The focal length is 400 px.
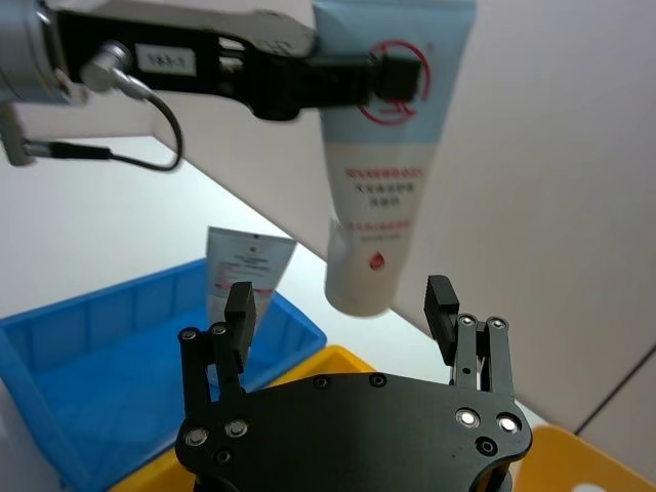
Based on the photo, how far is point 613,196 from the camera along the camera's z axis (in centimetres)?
39.7

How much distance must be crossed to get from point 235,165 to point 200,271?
0.353m

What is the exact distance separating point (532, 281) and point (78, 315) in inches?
18.94

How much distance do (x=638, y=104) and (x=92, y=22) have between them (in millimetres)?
438

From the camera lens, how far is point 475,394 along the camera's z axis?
0.378 ft

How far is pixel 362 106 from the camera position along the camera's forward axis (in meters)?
0.174

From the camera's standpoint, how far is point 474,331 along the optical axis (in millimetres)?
151

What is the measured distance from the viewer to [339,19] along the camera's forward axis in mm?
161

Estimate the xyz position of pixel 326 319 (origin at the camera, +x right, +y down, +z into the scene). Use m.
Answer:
(-0.005, 0.101, 0.552)

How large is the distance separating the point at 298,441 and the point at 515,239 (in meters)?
0.437

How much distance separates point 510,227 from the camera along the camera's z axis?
0.473 meters

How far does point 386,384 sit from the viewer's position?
0.119m

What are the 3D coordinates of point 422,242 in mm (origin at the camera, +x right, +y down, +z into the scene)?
(129, -4, 559)

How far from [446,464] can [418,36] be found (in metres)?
0.156

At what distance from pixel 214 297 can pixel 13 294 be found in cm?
29.0

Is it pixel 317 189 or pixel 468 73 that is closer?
pixel 468 73

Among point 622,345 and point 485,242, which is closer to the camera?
point 622,345

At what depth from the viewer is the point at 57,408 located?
0.349 metres

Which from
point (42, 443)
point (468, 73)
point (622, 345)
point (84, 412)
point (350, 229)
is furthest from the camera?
point (468, 73)

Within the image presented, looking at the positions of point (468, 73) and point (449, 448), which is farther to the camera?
point (468, 73)

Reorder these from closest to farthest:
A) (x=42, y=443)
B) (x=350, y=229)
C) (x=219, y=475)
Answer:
(x=219, y=475) < (x=350, y=229) < (x=42, y=443)

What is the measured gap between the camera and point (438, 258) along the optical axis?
0.549 m

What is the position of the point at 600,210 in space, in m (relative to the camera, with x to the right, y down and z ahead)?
(0.275, -0.035, 0.406)
